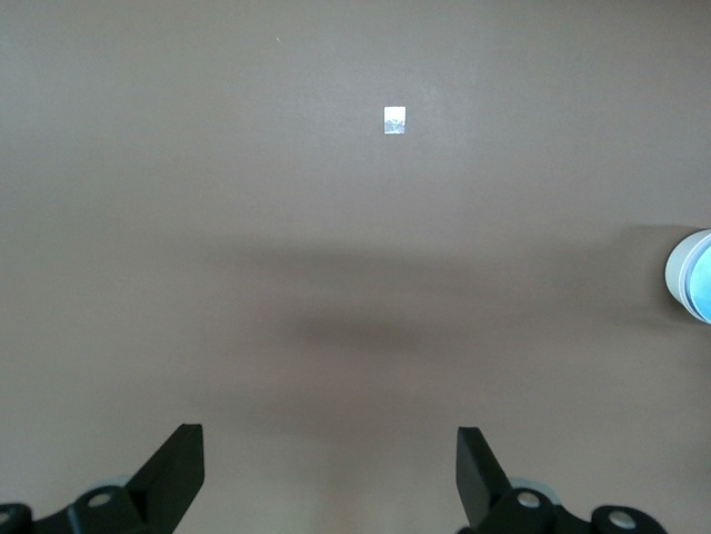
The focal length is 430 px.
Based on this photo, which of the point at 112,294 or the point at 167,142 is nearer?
the point at 167,142

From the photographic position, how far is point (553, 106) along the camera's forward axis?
497mm

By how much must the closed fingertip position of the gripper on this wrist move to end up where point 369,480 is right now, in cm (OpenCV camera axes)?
(2.6, 24.4, 46.6)

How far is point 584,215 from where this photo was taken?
0.525m

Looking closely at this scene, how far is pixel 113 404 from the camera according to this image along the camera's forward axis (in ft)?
2.027

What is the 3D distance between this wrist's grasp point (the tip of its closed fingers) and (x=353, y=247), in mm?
394

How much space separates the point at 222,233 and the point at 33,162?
0.252 meters

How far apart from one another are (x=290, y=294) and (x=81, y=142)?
0.319 metres

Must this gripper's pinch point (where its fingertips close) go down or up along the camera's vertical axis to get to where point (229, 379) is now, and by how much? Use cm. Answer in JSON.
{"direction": "down", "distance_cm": 8.9}

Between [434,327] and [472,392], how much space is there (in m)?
0.109

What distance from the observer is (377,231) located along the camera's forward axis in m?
0.541

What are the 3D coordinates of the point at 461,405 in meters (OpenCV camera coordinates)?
(0.142, 0.185, 0.595)

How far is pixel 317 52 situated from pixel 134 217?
0.306 meters

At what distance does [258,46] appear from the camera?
49.5cm

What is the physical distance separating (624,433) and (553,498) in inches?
5.51

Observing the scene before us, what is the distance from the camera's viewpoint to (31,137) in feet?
1.740

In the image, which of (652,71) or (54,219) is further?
(54,219)

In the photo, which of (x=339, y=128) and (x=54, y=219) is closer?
(x=339, y=128)

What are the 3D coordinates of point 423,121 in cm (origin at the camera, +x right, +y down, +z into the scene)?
(7.7, -17.7, 50.7)

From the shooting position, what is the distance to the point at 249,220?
544 mm

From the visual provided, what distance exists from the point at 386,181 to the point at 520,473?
456 millimetres

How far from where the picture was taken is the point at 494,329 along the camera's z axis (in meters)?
0.566

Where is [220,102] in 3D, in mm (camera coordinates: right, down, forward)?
(-165, -201, 511)

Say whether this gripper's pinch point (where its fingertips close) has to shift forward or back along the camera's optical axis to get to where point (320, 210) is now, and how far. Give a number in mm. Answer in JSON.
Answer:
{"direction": "forward", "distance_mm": 373}

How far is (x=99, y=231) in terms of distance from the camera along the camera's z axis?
556 millimetres
